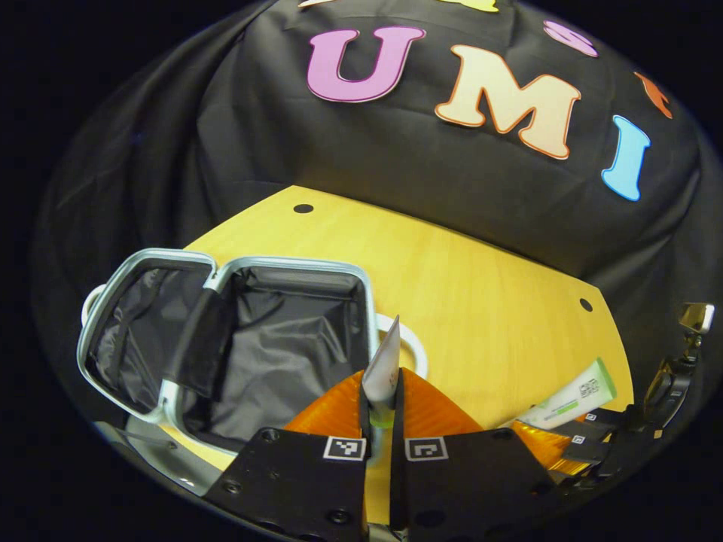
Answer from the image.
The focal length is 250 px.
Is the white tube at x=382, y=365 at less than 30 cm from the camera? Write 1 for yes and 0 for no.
1

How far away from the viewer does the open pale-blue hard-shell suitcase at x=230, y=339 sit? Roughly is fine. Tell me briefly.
Roughly 29 cm.

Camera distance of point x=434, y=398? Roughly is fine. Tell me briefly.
It's roughly 10 cm from the lens.

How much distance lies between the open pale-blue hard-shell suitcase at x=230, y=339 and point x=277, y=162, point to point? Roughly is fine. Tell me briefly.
roughly 64 cm

